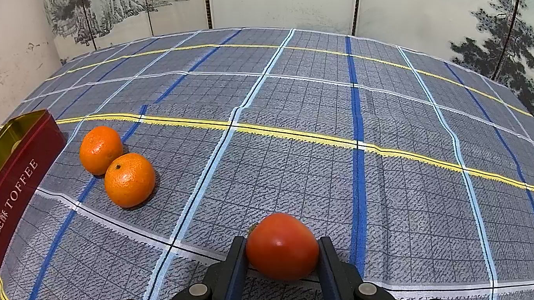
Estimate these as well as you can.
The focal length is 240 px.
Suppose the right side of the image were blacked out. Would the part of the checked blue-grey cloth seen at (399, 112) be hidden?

yes

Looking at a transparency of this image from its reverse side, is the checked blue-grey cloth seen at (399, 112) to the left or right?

left

